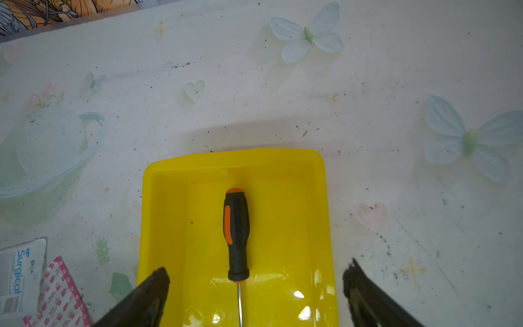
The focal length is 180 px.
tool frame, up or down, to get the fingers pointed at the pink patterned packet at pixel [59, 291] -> down
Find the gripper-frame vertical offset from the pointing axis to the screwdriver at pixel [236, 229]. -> down by 0.059 metres
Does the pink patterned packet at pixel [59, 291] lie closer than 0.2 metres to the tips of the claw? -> nope
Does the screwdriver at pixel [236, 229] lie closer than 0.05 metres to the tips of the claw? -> nope
